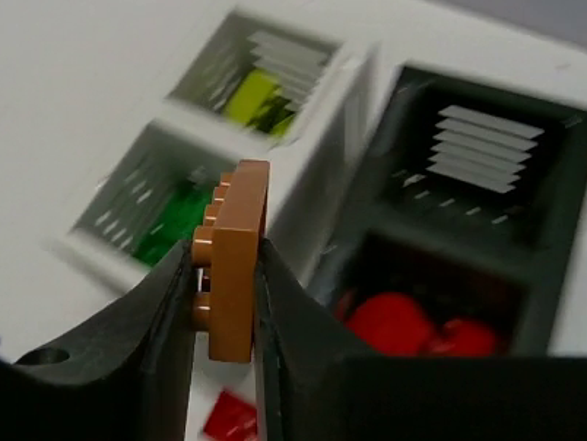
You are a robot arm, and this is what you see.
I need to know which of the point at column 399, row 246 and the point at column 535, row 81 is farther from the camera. Looks like the point at column 535, row 81.
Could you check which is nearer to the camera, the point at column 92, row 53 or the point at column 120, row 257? Looks like the point at column 120, row 257.
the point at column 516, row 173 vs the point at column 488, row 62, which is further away It would be the point at column 488, row 62.
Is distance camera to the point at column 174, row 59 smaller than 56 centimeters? Yes
